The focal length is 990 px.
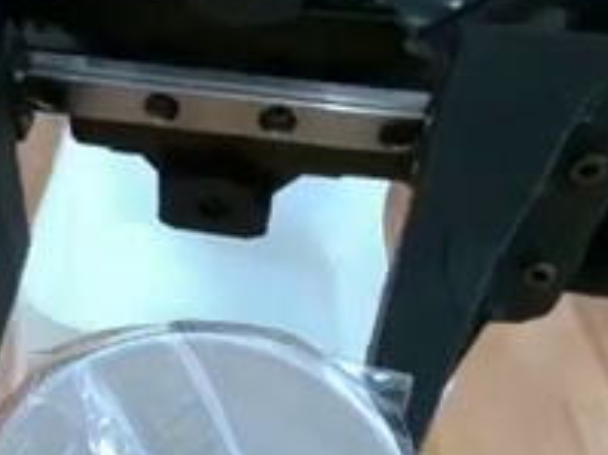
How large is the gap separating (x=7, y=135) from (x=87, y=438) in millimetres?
81

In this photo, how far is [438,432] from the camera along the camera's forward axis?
41.8 centimetres

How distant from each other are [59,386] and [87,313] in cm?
20.2

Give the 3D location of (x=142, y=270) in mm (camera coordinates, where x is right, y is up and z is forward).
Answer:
(-55, -14, 329)

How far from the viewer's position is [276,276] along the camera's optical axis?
0.44 m

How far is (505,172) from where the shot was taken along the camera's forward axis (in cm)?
14.9

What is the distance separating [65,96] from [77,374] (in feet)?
0.30

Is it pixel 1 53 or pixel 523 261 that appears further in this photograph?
pixel 523 261

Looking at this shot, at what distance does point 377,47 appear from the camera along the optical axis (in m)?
0.17

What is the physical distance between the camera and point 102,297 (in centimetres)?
29.8

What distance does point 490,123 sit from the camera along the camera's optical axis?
0.15 metres

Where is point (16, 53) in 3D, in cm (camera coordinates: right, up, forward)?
(-4.8, 2.9, 16.3)

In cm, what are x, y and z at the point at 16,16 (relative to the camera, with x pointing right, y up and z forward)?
(-4.9, 3.6, 16.6)

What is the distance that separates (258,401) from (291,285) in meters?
0.34

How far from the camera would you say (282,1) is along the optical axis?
0.534ft

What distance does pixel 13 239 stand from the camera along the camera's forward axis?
0.15 meters

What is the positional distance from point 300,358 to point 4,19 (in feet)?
0.30

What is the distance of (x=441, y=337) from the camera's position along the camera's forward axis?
136 millimetres
